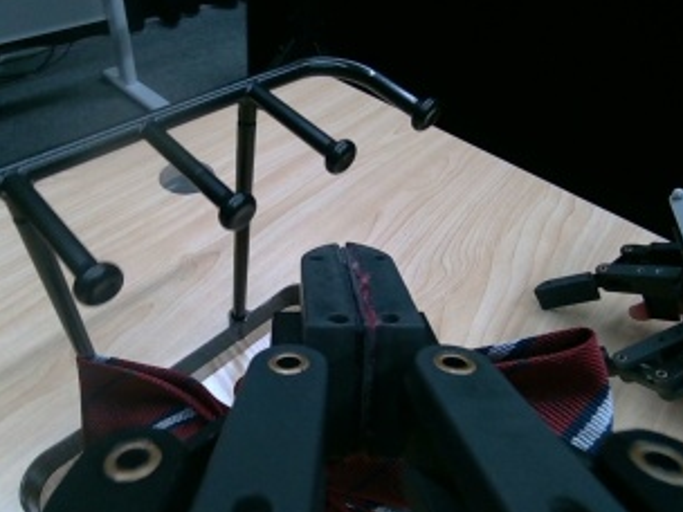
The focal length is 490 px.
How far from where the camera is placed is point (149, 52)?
1831 millimetres

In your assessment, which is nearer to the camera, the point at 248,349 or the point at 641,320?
the point at 248,349

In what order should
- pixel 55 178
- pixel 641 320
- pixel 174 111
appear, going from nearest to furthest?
pixel 174 111 < pixel 641 320 < pixel 55 178

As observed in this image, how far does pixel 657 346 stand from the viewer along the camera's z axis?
294mm

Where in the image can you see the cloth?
(556, 364)

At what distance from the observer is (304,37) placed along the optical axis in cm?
137.0

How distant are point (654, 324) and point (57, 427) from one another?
16.41 inches

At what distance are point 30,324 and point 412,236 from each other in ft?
0.960

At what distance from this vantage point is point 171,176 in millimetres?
423

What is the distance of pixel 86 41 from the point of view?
71.98 inches

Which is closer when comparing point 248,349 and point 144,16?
point 248,349

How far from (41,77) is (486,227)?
1.768 metres

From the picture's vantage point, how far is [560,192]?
0.487 metres

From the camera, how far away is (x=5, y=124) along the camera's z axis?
1.415 meters

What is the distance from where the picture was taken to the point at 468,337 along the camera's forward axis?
35.2 centimetres

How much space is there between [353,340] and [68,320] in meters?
0.147

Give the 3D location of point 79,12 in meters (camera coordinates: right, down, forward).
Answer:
(-0.775, -0.724, 1.371)

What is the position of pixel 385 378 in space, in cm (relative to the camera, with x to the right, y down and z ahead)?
(0.7, 2.1, 8.6)
